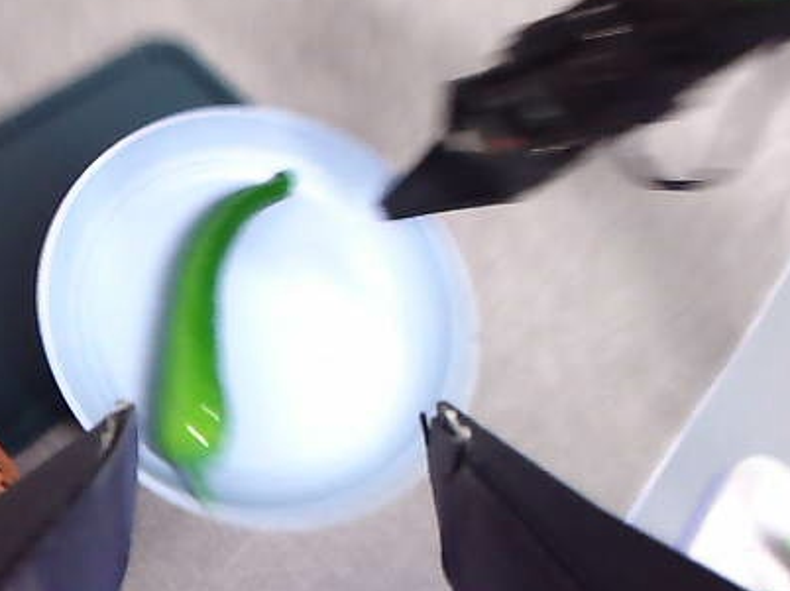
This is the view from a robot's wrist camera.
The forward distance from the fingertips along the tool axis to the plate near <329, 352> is 31 centimetres.
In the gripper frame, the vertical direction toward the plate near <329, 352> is down.
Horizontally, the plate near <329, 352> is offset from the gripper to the right.
